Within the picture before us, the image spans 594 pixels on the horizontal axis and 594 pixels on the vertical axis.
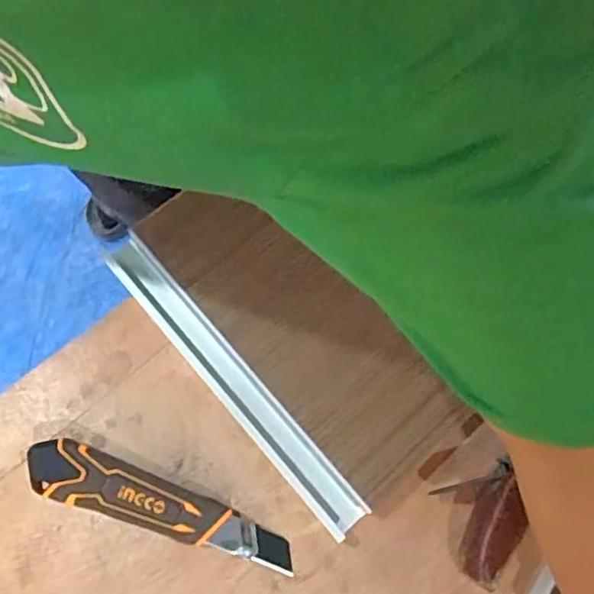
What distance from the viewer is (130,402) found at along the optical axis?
0.52m

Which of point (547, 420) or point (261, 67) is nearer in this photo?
point (261, 67)

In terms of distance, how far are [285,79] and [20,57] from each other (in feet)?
0.41

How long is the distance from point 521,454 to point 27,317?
4.005ft

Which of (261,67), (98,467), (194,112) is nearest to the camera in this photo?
(261,67)

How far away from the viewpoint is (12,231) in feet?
4.42

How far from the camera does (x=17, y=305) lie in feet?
4.31

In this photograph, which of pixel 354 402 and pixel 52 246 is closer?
pixel 354 402

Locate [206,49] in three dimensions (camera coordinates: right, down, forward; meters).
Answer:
(-0.030, -0.081, 0.197)

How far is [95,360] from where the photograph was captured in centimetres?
52.8

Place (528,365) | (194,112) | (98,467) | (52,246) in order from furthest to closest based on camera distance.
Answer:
(52,246) → (98,467) → (528,365) → (194,112)

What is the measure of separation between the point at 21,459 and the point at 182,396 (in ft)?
0.47

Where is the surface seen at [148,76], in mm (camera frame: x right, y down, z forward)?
(-54, -80, 218)

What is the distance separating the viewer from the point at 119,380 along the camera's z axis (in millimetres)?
528

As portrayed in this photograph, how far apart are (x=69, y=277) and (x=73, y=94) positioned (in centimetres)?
116.5

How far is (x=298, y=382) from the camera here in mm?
524

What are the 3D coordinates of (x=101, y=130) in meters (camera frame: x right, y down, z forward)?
(-0.086, -0.073, 0.263)

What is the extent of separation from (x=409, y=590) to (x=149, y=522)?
0.22 meters

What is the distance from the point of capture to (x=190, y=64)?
0.671 feet

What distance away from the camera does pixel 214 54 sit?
198 millimetres

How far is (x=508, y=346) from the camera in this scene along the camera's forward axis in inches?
9.73

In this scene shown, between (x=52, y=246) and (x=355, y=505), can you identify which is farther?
(x=52, y=246)

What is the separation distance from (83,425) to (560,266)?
16.66 inches
